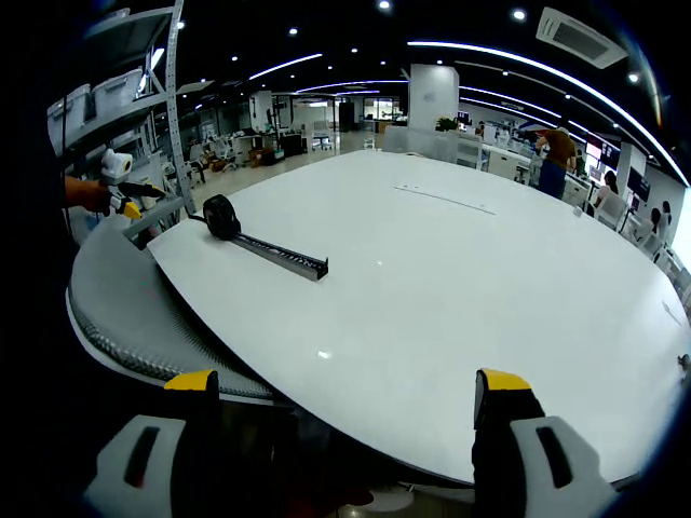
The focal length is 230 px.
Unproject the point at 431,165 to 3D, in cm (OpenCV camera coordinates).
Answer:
(37.3, -46.1, 91.6)

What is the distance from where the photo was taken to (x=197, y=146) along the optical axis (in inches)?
143.68

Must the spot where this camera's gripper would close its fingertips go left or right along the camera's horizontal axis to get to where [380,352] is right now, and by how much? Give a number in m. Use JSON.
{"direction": "right", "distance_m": 0.029}

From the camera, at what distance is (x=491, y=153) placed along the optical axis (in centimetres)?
228.4

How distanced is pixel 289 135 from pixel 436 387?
5642 millimetres

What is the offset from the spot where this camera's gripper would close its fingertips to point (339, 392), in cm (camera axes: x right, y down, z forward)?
(-1.3, 5.5, 6.4)

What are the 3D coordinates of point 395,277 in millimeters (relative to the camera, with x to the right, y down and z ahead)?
(66, 15, 317)

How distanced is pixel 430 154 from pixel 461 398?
4.240 feet

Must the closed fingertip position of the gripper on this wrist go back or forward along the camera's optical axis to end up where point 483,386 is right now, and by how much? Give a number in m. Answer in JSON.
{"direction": "back", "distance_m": 0.044}

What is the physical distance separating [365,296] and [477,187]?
67.6cm

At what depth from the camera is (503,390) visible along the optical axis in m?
0.072

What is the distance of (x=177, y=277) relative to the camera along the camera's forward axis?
12.81 inches

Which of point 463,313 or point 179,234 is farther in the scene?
point 179,234

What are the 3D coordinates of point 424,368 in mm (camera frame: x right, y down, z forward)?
(76, 103, 205)

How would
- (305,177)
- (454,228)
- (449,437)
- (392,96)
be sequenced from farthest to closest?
(392,96)
(305,177)
(454,228)
(449,437)

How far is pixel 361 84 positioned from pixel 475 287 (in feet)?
22.922

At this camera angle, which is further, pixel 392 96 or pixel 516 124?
pixel 392 96

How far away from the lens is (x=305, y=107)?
5038 millimetres

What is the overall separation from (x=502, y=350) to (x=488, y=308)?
68 millimetres

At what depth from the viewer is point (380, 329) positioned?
24.8 cm

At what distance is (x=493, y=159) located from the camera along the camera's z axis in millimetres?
2295

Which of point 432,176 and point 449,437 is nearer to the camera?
point 449,437

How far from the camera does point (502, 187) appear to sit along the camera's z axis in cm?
73.7

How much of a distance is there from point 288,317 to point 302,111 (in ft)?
21.397

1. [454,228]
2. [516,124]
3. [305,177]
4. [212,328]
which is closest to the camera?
[212,328]

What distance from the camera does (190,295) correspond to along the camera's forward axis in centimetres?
29.1

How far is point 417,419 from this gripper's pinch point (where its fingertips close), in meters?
0.101
